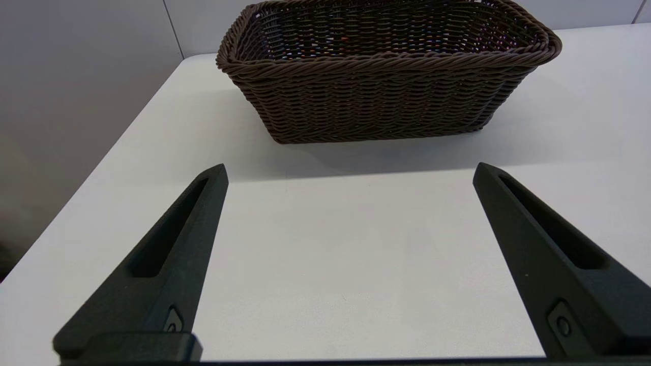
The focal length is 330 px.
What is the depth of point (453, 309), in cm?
20.5
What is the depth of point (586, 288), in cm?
6.8
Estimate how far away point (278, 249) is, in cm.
24.9
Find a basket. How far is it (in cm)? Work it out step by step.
Position in the image: (386, 86)
Edge pixels: (223, 72), (531, 72)
Size in pixels = 531 - 223 = 308 px
Real size ≈ 25.7 cm
Distance from the camera = focal length × real size / size in pixels = 330 × 25.7 / 308 = 27.5 cm
